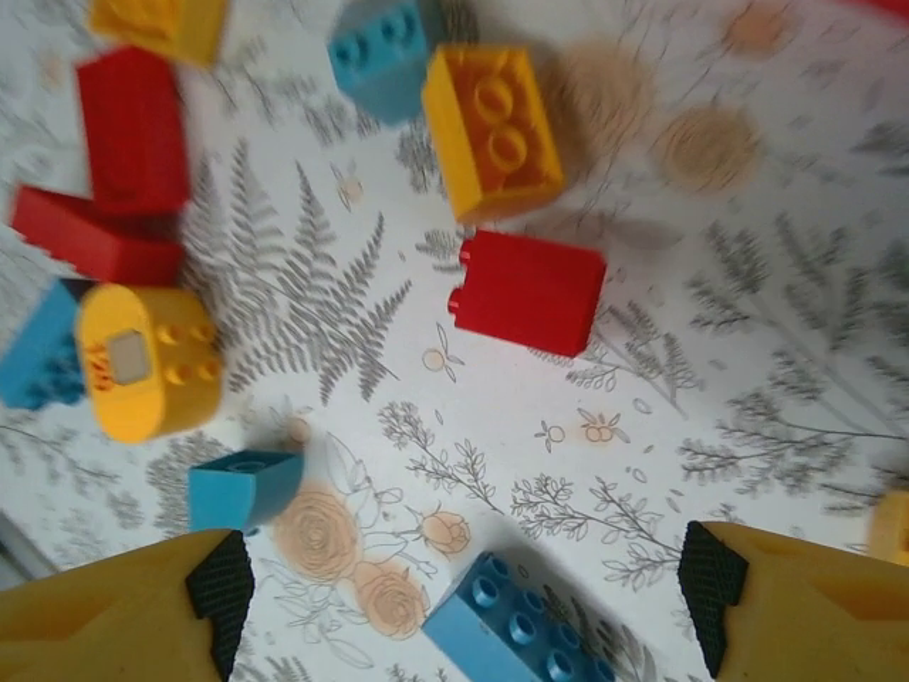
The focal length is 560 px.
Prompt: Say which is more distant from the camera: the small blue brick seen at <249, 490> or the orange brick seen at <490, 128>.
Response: The small blue brick

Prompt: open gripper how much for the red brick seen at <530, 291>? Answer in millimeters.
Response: Roughly 40 mm

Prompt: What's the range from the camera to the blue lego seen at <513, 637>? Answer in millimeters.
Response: Roughly 175 mm

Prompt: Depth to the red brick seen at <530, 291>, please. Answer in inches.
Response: Roughly 6.5 in

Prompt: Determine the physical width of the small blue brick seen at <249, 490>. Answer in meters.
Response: Roughly 0.039 m

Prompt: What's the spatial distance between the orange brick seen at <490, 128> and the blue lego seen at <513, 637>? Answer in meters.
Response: Roughly 0.160 m

